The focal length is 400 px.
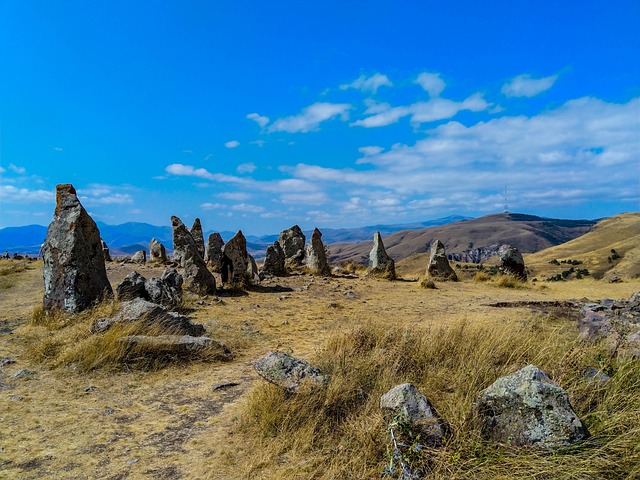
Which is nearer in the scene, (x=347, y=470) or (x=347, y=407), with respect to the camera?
(x=347, y=470)

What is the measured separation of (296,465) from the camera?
351cm

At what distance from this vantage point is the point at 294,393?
14.2 feet

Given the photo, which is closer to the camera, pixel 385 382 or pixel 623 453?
pixel 623 453

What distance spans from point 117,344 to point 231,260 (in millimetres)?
8483

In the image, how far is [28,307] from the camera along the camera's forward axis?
11336 millimetres

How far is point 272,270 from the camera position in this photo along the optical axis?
18.6 meters

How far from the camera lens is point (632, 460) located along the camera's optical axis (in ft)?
10.2

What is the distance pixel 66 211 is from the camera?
33.1 feet

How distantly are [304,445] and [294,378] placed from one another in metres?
0.82

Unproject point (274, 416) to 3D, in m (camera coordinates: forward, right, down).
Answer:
(4.07, -0.46, 1.79)

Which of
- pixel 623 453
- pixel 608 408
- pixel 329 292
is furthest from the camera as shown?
pixel 329 292

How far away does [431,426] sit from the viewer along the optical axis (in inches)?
137

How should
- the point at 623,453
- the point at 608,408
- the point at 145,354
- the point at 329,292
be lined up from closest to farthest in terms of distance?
the point at 623,453 < the point at 608,408 < the point at 145,354 < the point at 329,292

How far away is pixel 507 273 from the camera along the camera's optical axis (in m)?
19.6

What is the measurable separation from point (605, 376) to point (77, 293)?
9.85 meters

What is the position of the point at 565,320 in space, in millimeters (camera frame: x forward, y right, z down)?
(8805, 5368, 1760)

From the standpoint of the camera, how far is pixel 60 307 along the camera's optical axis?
29.6 ft

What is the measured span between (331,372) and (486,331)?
2.42 metres

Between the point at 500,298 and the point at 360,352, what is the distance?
1044 cm

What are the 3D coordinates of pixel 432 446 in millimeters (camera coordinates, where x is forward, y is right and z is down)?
(3426, 957, 1757)

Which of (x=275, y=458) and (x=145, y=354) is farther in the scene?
(x=145, y=354)

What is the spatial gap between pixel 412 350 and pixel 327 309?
634cm
